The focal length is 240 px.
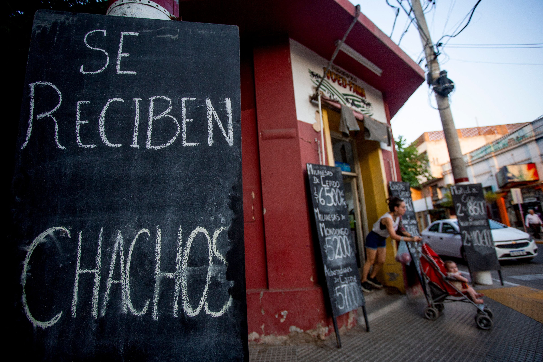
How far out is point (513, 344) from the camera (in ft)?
9.08

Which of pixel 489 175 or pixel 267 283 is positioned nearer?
pixel 267 283

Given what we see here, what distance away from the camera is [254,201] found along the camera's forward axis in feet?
11.5

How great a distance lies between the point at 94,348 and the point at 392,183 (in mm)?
5477

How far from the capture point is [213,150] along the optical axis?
1260mm

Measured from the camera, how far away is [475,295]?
3391mm

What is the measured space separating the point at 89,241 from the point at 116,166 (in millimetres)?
365

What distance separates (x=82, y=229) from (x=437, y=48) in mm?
7610

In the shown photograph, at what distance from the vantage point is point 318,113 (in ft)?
13.6

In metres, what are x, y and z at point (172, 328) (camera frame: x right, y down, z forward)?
(-0.43, 0.64, 1.06)

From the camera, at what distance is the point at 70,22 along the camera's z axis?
4.42 feet

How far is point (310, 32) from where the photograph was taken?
402 cm

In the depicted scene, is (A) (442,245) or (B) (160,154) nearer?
(B) (160,154)

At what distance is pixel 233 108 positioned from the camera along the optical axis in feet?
4.39

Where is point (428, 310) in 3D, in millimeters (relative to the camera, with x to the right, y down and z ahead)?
(2368, 1948, 3674)

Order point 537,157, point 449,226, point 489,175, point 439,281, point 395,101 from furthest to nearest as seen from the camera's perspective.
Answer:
1. point 489,175
2. point 537,157
3. point 449,226
4. point 395,101
5. point 439,281

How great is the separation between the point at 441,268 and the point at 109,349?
4.19 m

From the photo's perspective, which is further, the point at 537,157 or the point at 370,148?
the point at 537,157

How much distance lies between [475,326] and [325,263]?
2242mm

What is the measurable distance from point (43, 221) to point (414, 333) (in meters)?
4.06

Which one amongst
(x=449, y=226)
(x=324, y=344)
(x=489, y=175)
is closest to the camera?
(x=324, y=344)

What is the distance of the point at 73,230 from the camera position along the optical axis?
3.62 ft

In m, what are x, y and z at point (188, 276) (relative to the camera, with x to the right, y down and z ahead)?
(-0.38, 0.44, 1.12)
